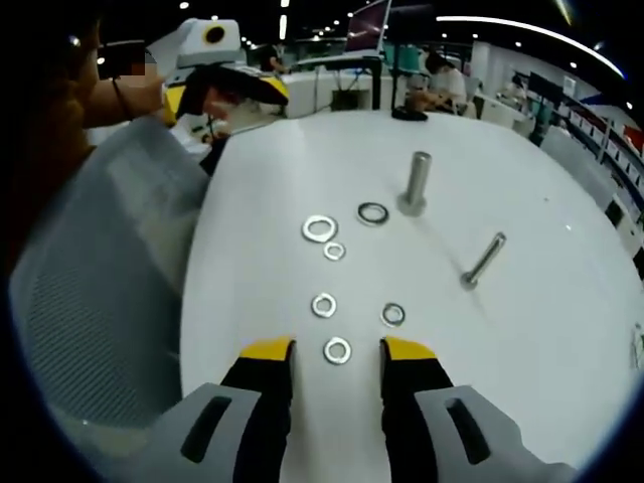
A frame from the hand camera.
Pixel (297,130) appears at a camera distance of 41 cm.
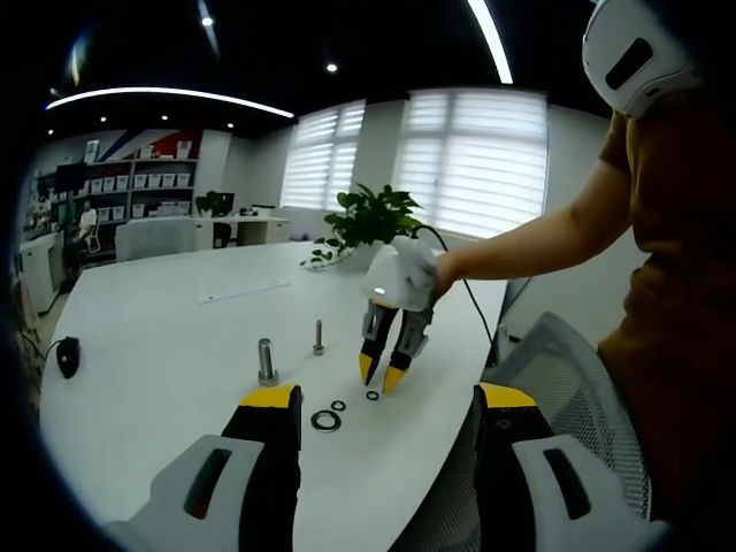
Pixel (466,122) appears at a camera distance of 213 cm.
